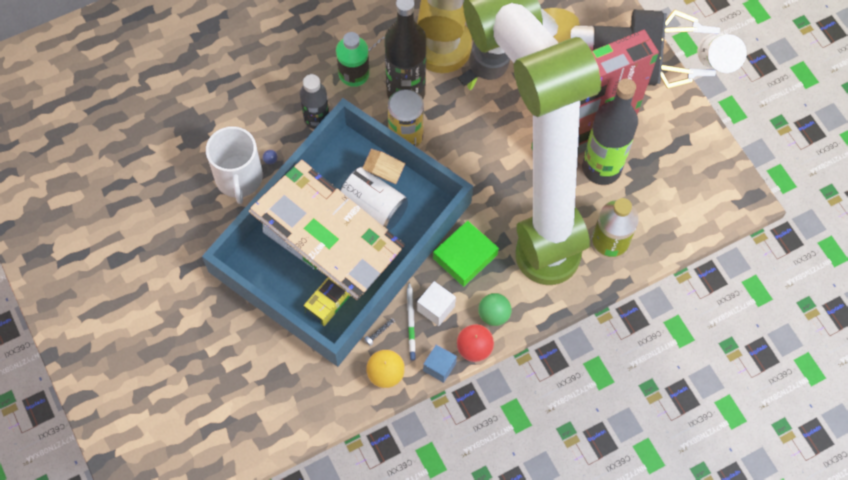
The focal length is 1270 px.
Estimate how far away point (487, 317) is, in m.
2.220
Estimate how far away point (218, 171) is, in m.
2.270
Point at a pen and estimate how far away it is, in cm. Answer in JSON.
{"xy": [411, 323], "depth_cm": 225.2}
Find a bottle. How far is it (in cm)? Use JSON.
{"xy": [614, 229], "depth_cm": 220.5}
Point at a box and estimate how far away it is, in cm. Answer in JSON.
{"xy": [465, 253], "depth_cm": 227.9}
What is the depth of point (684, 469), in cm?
299.3
